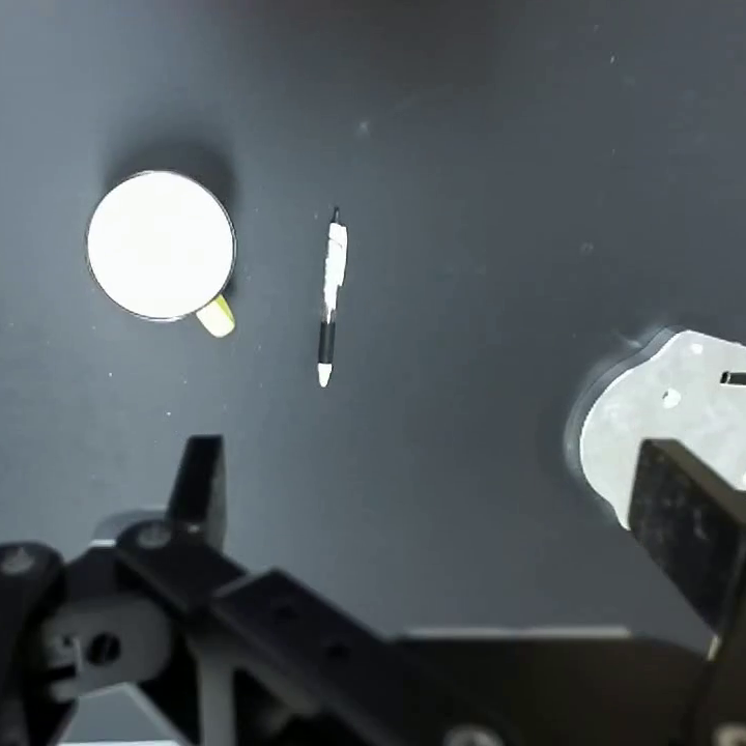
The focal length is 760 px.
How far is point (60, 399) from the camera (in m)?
0.599
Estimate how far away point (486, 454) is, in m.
0.667
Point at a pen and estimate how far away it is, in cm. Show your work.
Position in the image: (335, 260)
Opposite edges: (322, 387), (340, 221)
Span in the image = √((340 − 322)² + (387 − 221)²) = 167 px
Physical span ≈ 13.4 cm
Depth = focal length × physical span ÷ span in the image = 760 × 13.4 ÷ 167 = 61.0 cm
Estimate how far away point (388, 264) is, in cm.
59.6
